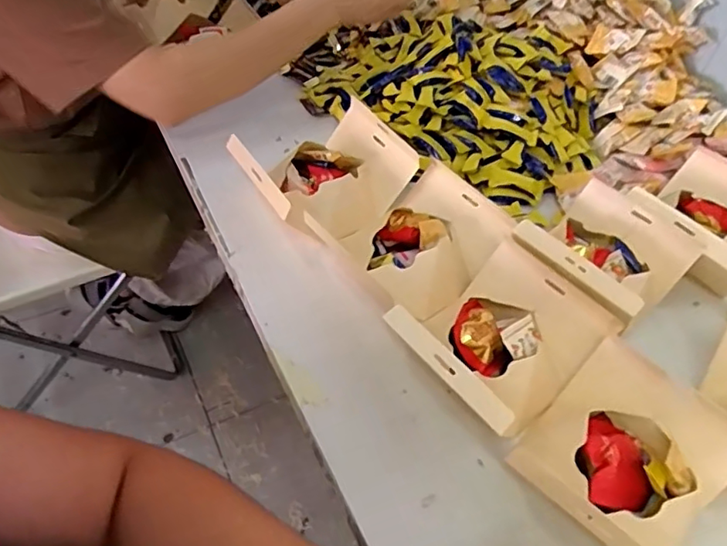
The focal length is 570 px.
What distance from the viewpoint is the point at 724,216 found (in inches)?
24.18

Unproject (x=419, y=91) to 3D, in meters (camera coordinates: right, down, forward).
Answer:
(0.069, -0.225, 0.709)

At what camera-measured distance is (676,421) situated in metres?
0.46

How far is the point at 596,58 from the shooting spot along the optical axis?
2.680ft

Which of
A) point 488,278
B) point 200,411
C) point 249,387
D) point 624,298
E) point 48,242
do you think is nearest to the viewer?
point 624,298

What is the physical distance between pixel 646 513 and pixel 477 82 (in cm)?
52.7

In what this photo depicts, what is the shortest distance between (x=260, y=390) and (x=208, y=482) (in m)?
0.92

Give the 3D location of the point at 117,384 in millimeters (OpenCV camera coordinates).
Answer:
(-541, 245, 1212)

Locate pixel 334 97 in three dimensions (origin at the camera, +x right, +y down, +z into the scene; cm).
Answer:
(-3.8, -23.1, 74.3)

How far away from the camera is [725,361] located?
20.01 inches

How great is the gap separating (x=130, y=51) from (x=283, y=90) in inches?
8.37

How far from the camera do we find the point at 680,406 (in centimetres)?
45.5

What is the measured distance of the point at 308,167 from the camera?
2.046 feet

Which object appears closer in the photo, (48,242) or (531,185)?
(531,185)

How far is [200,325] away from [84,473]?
3.255ft

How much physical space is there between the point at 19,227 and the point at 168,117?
0.38 metres

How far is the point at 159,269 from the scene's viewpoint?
3.131ft

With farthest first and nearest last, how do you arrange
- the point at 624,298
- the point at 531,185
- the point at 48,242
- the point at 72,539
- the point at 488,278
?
the point at 48,242, the point at 531,185, the point at 488,278, the point at 624,298, the point at 72,539

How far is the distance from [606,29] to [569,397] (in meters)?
0.57

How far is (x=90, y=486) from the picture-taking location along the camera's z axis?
369mm

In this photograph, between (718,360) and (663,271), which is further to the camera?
(663,271)

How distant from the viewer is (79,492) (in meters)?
0.36

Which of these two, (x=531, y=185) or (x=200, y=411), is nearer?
(x=531, y=185)
